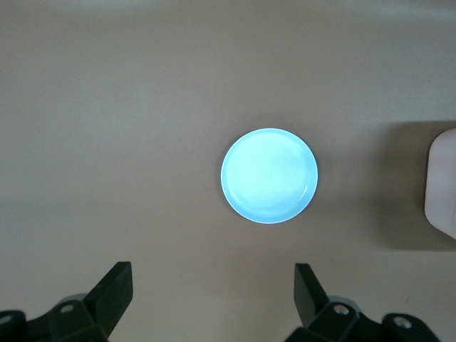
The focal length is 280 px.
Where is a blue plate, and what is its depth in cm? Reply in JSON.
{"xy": [269, 176], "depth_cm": 54.0}
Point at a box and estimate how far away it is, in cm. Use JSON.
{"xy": [442, 186], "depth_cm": 47.1}
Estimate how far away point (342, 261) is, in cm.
56.3
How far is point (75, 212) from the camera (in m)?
0.576
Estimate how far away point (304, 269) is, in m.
0.140
